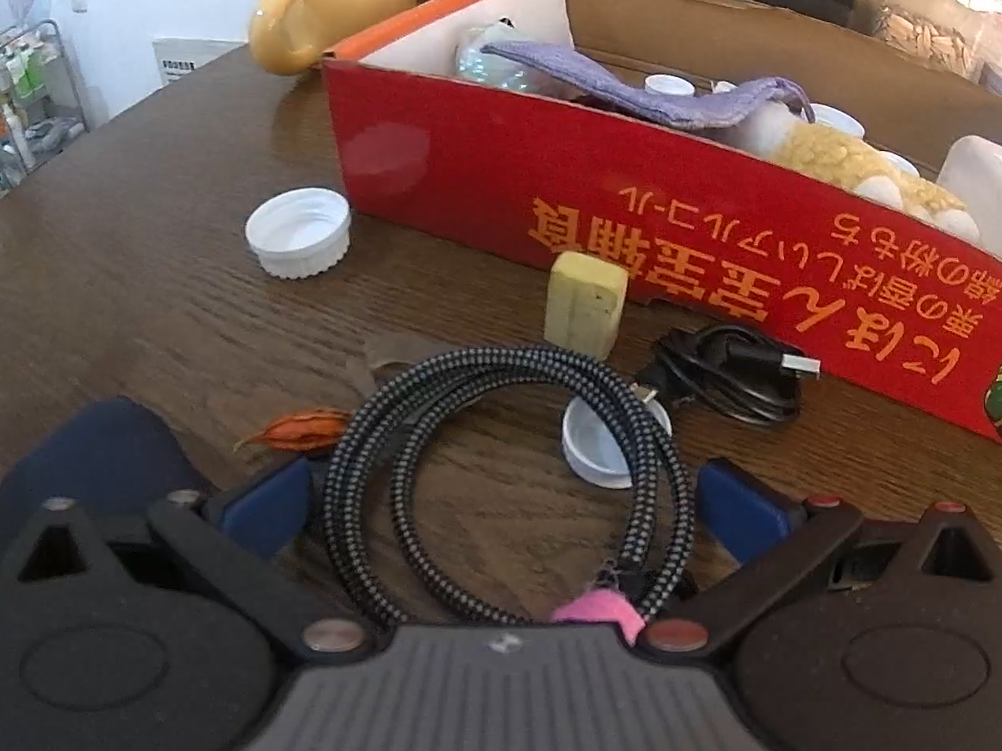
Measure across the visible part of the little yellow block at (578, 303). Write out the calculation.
Real size ~ 2.3 cm
Edges: (548, 296), (621, 313)
Size in the image = sqrt((621 - 548)**2 + (313 - 296)**2) = 75 px
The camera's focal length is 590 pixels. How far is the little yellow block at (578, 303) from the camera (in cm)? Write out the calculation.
Depth = focal length * real size / size in the image = 590 * 2.3 / 75 = 18.1 cm
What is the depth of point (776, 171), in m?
0.14
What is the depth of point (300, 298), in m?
0.21
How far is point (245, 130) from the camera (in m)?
0.31
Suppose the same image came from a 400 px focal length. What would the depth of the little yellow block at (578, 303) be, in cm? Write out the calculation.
Depth = focal length * real size / size in the image = 400 * 2.3 / 75 = 12.3 cm
